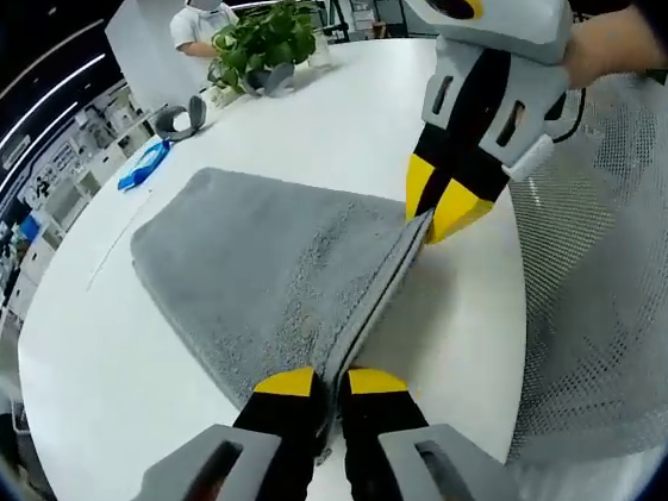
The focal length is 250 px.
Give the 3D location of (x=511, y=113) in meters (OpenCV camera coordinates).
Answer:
(0.085, -0.067, 0.086)

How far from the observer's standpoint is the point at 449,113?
0.387 ft

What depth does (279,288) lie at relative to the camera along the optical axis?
0.18m

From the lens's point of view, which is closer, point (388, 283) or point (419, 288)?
point (388, 283)

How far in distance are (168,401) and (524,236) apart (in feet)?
1.13

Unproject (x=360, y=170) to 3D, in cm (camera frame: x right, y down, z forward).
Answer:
(2.9, -9.0, 27.5)

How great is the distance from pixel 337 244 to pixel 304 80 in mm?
695

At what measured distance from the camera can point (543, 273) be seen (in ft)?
0.51

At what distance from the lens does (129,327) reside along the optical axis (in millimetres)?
208

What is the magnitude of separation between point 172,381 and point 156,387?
0.02 meters

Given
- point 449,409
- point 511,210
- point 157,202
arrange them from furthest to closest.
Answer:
point 157,202 → point 511,210 → point 449,409

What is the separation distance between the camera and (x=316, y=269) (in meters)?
0.18

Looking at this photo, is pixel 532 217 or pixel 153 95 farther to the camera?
pixel 153 95

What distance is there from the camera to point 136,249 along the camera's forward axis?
0.27 m

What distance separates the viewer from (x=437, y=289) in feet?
0.56

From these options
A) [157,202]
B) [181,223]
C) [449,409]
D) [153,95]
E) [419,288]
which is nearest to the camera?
[449,409]

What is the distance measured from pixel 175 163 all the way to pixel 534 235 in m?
0.63

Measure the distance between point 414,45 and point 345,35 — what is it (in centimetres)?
108.0

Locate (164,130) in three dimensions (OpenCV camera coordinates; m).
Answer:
(-0.496, -0.351, 0.555)

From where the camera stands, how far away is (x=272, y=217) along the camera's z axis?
9.26 inches

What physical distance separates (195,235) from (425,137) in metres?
0.24

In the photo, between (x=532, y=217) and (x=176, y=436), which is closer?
(x=176, y=436)

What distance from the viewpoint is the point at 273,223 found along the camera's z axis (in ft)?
0.75
